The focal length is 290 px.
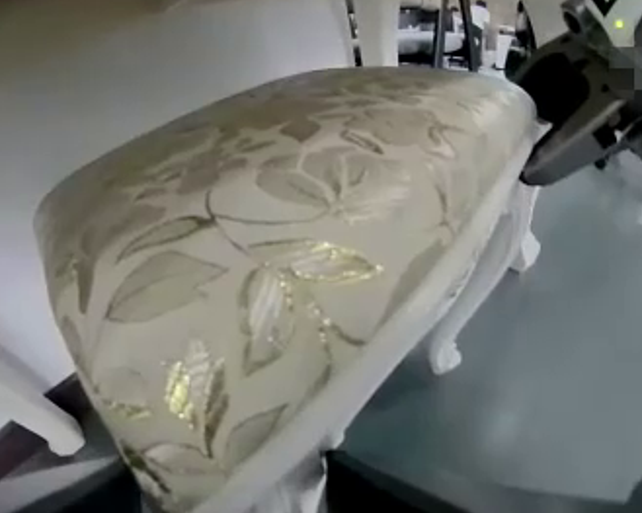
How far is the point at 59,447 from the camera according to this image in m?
0.274

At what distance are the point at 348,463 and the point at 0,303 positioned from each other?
17.96 inches

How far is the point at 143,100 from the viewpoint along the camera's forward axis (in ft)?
1.182

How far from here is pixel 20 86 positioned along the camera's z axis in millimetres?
231

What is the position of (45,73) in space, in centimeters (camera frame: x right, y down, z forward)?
(-31.9, -26.0, 25.1)

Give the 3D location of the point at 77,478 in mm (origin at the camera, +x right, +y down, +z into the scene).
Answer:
(-56, 53, 41)

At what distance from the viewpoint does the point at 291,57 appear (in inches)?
20.60

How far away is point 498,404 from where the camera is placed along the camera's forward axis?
0.394m

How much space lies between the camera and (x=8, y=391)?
0.681ft

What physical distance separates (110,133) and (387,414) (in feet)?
1.823

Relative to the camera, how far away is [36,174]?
0.274m

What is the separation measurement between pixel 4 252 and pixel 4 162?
12.1 centimetres

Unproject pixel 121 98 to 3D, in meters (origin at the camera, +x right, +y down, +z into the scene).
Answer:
(-0.257, -0.237, 0.337)

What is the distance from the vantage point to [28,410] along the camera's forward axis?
0.745 feet

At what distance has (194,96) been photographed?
1.362 feet

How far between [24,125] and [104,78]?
124mm

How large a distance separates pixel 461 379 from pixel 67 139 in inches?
26.08

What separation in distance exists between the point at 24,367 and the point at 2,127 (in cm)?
34.6
